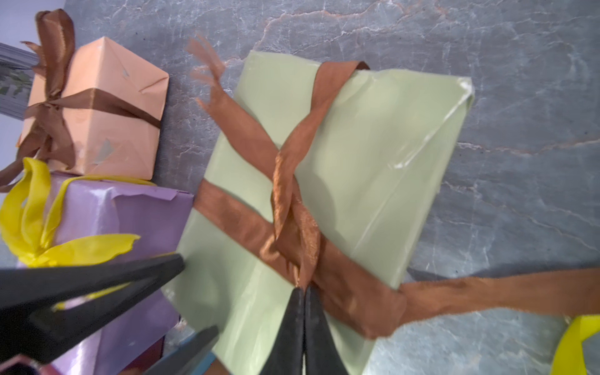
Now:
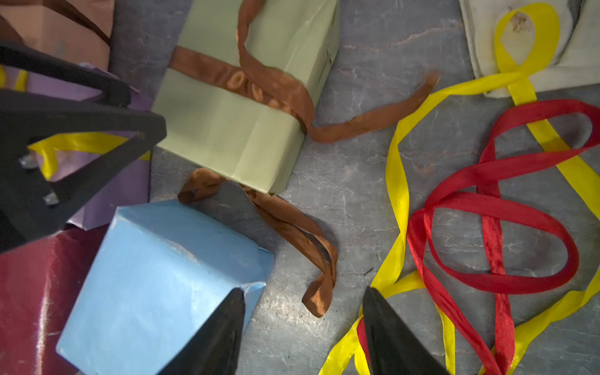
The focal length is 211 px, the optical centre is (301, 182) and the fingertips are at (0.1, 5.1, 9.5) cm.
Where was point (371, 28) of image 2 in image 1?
[513, 116]
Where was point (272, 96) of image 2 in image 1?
[321, 289]
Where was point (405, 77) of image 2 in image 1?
[594, 212]
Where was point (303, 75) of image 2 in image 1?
[387, 268]
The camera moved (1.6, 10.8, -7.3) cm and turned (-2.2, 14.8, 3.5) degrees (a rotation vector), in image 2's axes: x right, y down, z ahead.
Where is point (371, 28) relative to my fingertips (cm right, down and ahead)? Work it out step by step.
Match in image 1: (513, 116)
Lens distortion: small, but non-square pixels can throw off triangulation
Depth ~ 23.6 cm
Right of the camera ~ 7.9 cm
Down from the camera ~ -16.1 cm
From the fingertips = (right, down, depth) - fingertips = (7.9, -16.1, 23.6) - (0.1, 5.1, 9.5) = (7.8, -21.2, 14.1) cm
Between the fingers? no
